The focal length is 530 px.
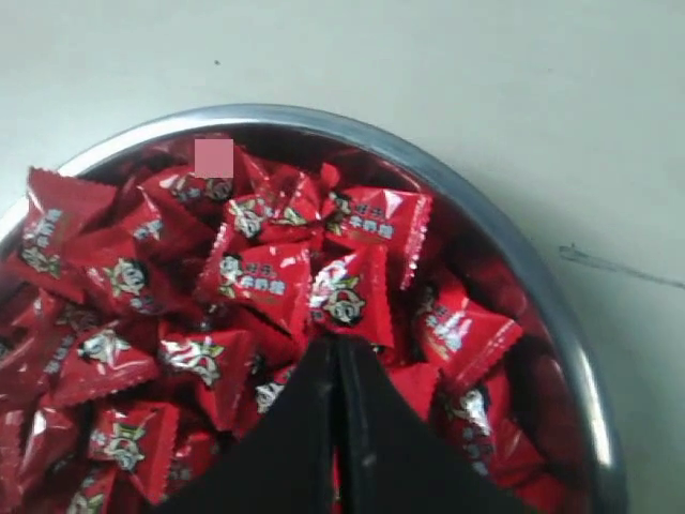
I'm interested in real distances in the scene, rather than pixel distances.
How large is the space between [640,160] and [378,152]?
0.292ft

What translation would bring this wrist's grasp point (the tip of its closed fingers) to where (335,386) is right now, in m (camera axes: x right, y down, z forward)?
(0.000, -0.005, -0.027)

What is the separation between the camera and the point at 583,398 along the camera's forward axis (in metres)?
0.133

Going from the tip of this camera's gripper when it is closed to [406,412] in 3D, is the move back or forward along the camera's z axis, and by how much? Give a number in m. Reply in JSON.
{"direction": "back", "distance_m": 0.036}

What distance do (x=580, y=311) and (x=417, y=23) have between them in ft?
0.406

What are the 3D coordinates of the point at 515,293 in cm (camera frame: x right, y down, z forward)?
(4.9, 1.7, 14.9)

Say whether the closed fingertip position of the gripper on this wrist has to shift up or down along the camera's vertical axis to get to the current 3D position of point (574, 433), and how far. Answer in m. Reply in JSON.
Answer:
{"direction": "down", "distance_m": 0.019}

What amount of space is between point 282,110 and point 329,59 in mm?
56

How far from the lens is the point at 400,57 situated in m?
0.208

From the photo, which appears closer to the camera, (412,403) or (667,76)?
(412,403)

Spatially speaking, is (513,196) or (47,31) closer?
(513,196)

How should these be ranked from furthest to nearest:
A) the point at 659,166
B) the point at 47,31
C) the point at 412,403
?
1. the point at 47,31
2. the point at 659,166
3. the point at 412,403

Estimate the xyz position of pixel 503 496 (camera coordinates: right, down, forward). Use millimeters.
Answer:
(19, 31, 63)

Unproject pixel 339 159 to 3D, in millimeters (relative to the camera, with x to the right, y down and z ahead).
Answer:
(0, -25, 174)

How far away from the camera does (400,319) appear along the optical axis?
17.1 centimetres

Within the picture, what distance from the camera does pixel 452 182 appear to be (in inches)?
6.01

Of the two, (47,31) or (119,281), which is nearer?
(119,281)

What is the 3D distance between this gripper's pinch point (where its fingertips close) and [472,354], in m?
0.054

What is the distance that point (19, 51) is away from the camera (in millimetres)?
264

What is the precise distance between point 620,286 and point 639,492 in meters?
0.061

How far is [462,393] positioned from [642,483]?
0.191ft

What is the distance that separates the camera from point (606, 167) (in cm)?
17.9

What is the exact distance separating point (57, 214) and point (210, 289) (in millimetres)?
58

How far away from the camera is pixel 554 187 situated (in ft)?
0.596

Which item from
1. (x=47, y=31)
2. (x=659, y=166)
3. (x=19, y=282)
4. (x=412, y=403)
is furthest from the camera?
(x=47, y=31)

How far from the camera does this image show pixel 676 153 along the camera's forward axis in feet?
0.570

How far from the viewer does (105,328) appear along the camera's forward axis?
174 millimetres
